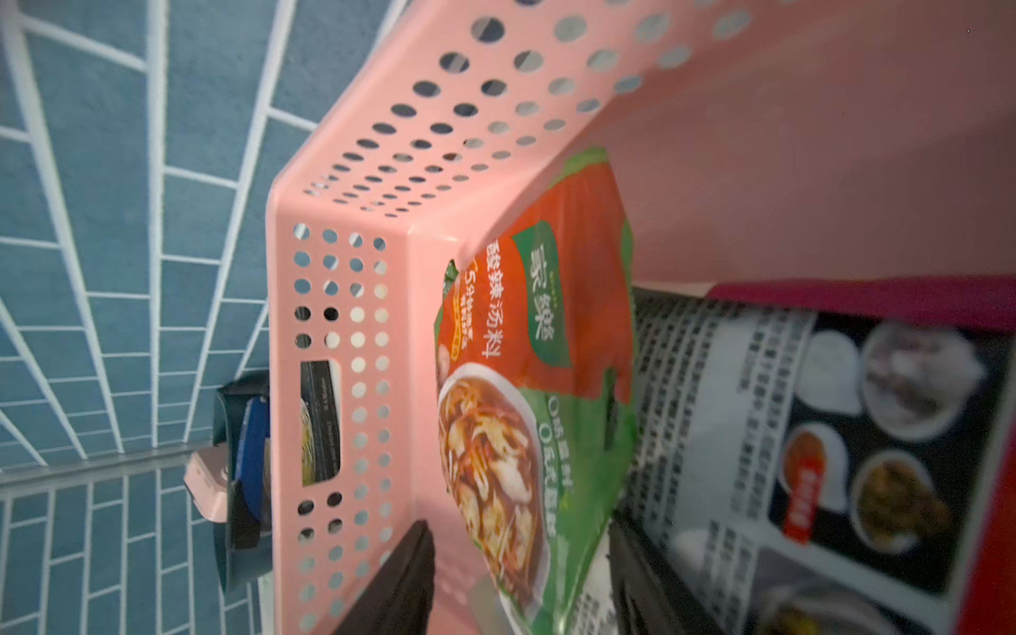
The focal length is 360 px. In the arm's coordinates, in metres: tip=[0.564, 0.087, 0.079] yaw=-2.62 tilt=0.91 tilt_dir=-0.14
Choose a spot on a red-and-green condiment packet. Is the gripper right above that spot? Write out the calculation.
Red-and-green condiment packet: pixel (528, 384)
Spot straight below the gripper: (539, 519)
Error right in the picture: about -0.008 m
Error up in the picture: about 0.034 m
Picture right, in the arm's axes = (cos(yaw), sin(yaw)) = (cos(-2.62), sin(-2.62)) = (-0.867, -0.498)
Picture up, in the arm's axes = (-sin(yaw), cos(yaw)) = (0.498, -0.867)
Move = error right * picture right + error up * picture up = -0.008 * (-0.867, -0.498) + 0.034 * (0.498, -0.867) = (0.024, -0.025) m
Target = tip + move = (0.564, 0.087) + (0.024, -0.025) = (0.588, 0.062) m
Length of the move = sqrt(0.024^2 + (-0.025)^2) = 0.035 m
Lined up (within 0.02 m)? 0.035 >= 0.02, so no
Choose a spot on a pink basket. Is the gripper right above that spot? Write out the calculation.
Pink basket: pixel (340, 231)
Spot straight below the gripper: (539, 519)
Error right in the picture: about -0.166 m
Error up in the picture: about 0.112 m
Picture right, in the arm's axes = (cos(yaw), sin(yaw)) = (cos(-2.62), sin(-2.62)) = (-0.867, -0.498)
Picture up, in the arm's axes = (-sin(yaw), cos(yaw)) = (0.498, -0.867)
Move = error right * picture right + error up * picture up = -0.166 * (-0.867, -0.498) + 0.112 * (0.498, -0.867) = (0.200, -0.014) m
Target = tip + move = (0.564, 0.087) + (0.200, -0.014) = (0.764, 0.073) m
Length of the move = sqrt(0.200^2 + (-0.014)^2) = 0.200 m
Lined up (within 0.02 m)? 0.200 >= 0.02, so no
